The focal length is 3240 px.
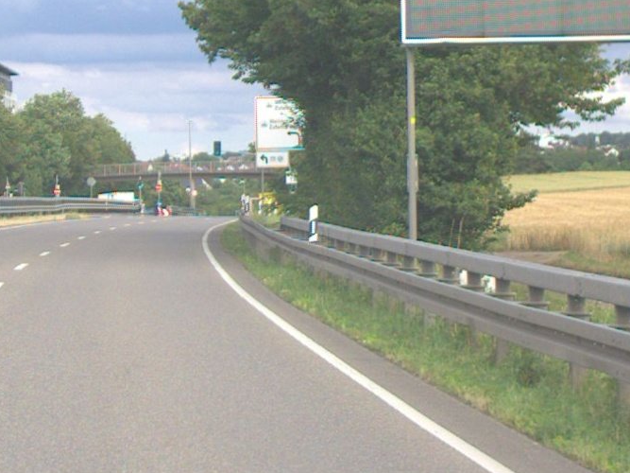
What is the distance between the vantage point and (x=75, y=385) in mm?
23678

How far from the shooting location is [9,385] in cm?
2362

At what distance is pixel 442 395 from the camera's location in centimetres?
2315

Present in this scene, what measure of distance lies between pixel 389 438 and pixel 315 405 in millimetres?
2731

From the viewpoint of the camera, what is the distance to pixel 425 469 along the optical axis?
17256 millimetres

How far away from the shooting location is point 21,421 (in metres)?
20.3

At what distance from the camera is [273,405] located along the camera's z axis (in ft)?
71.9

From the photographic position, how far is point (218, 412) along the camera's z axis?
2134 cm

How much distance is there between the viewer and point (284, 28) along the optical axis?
70.4m

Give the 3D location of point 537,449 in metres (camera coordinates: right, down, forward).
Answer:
(1.28, 1.22, 18.78)

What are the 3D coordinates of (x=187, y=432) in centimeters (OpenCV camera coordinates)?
(-77, 118, 1960)

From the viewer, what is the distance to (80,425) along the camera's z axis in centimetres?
1976

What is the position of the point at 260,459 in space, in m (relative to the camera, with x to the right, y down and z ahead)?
(-0.30, 1.21, 17.70)
